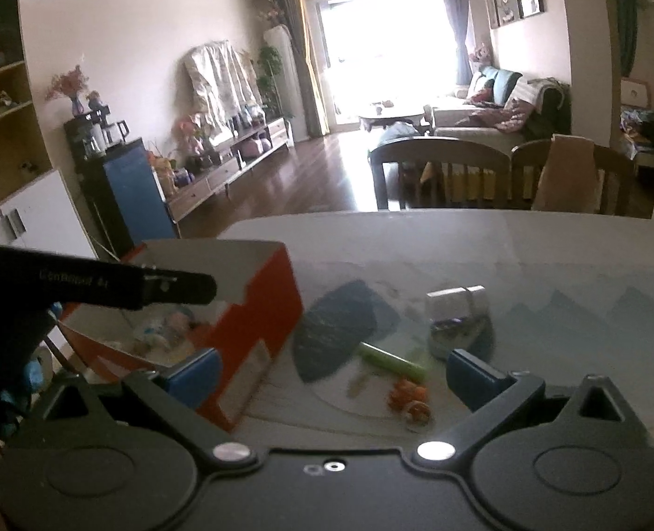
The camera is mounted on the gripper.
Give me the depth of the point at 82,162. Tell me briefly.
Maybe 1.86 m.
Give me the depth of the point at 191,142. Tell me briefly.
Maybe 2.98 m.
Give me the depth of the point at 292,48. Tell me briefly.
Maybe 4.07 m.
Give me the depth of the point at 404,196. Tell me briefly.
Maybe 2.51 m.
